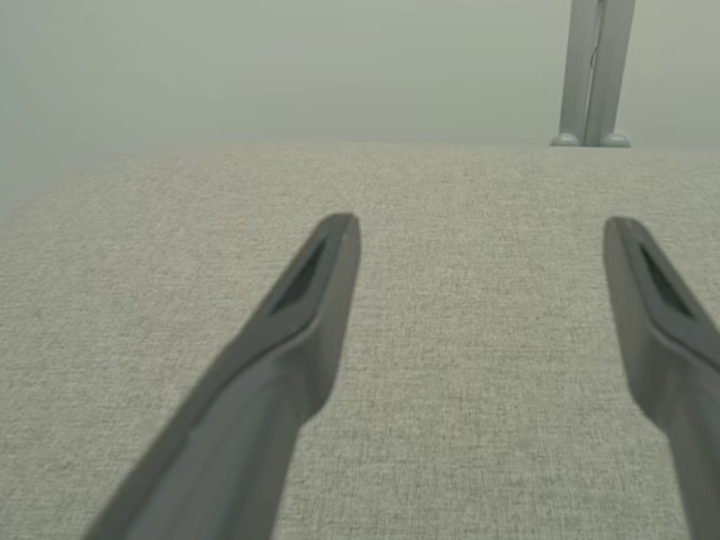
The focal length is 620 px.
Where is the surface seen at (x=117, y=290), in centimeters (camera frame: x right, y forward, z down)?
(-12.0, 33.5, 0.9)

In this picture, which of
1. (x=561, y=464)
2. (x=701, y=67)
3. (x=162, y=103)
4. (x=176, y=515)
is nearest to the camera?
(x=176, y=515)

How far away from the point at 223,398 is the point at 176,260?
0.288 m

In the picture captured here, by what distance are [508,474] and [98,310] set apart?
0.211m

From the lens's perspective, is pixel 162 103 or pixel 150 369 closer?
pixel 150 369

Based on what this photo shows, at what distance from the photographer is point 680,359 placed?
0.073 metres

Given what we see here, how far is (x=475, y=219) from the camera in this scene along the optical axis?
35.3 cm

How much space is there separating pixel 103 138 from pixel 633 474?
0.774 meters

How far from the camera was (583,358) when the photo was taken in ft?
0.846

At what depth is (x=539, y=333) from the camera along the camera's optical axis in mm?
272

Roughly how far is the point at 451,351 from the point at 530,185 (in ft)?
0.533

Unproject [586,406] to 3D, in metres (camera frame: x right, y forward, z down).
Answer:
(0.090, 0.240, 0.055)

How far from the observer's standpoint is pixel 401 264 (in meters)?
0.324

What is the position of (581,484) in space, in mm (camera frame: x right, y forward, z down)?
(79, 216, 76)

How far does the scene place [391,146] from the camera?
45.9cm

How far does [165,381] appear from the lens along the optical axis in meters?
0.279

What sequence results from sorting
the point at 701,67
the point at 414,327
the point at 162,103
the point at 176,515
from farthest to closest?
the point at 162,103
the point at 701,67
the point at 414,327
the point at 176,515

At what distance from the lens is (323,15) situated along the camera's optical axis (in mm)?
701

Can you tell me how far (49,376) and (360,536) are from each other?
0.519ft

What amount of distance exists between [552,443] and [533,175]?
8.57 inches

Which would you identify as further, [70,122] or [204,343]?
[70,122]

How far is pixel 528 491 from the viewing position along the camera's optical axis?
0.217m

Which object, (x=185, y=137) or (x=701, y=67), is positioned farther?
(x=185, y=137)
